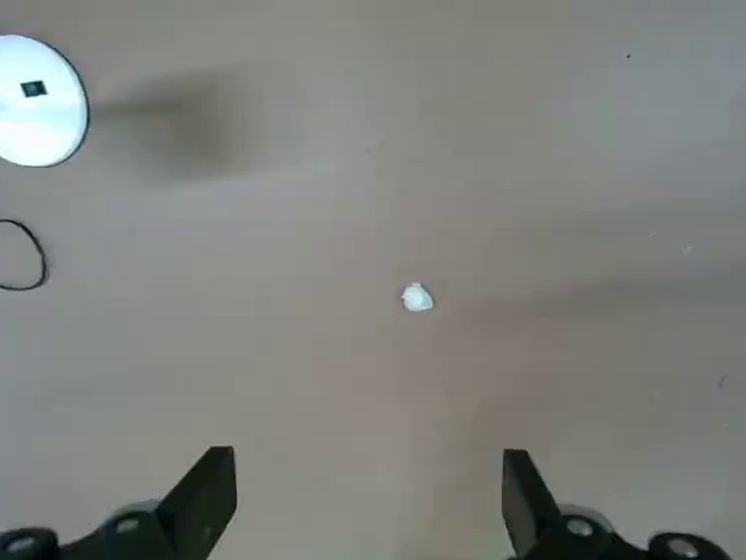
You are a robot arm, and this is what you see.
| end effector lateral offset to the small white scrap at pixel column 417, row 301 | right 0.026 m |
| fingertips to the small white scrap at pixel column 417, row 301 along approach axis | 0.422 m |
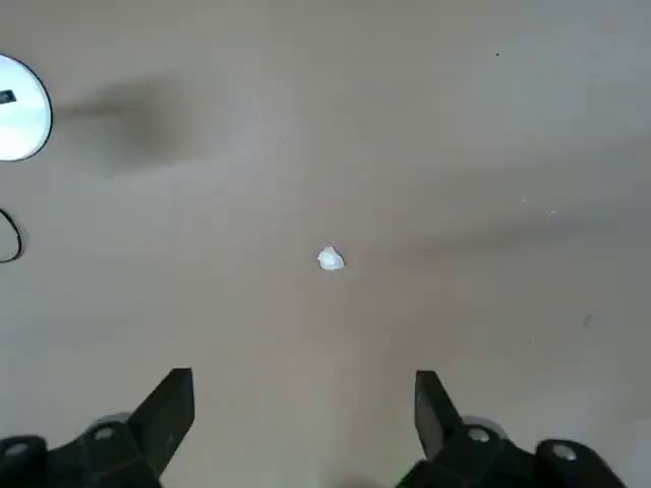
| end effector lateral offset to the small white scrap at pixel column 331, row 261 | right 0.007 m |
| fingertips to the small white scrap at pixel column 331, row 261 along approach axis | 0.415 m |
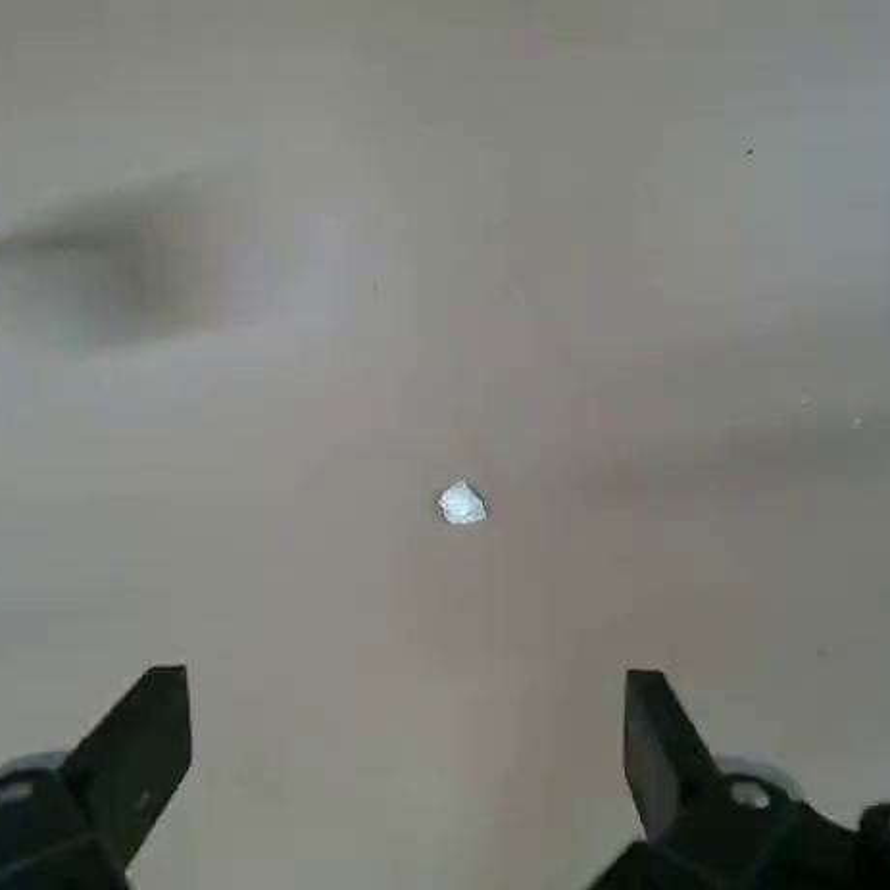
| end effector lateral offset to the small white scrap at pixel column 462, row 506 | right 0.010 m |
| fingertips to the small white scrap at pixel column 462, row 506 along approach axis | 0.443 m |
